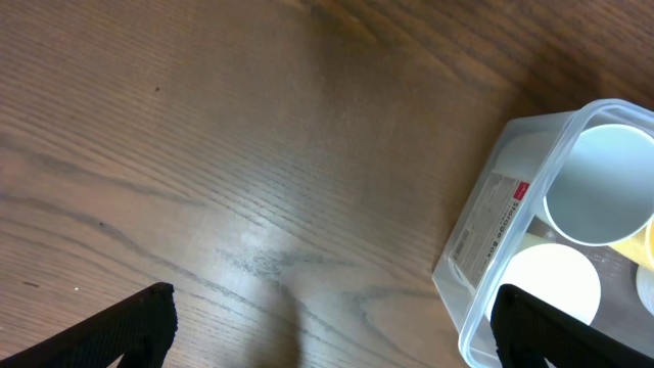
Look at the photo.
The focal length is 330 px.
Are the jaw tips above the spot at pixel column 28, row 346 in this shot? yes
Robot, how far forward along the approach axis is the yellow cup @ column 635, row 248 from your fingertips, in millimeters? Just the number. 110
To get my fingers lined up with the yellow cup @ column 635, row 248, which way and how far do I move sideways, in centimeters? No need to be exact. right by 21
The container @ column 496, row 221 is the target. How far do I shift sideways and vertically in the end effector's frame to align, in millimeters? right by 114, then down by 49
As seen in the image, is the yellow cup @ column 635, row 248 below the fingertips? no
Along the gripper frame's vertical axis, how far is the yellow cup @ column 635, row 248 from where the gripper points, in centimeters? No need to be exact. down by 6
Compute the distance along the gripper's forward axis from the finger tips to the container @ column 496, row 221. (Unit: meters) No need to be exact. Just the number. 0.12
